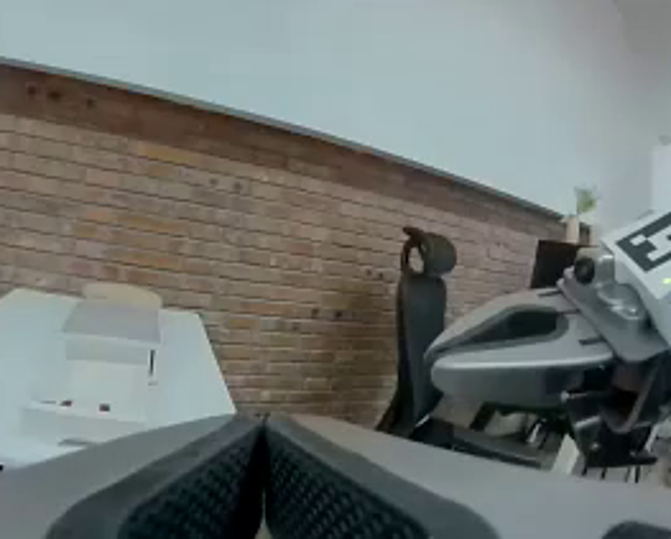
distance from camera to the box @ (x=110, y=323) (cm)?
Answer: 71.7 cm
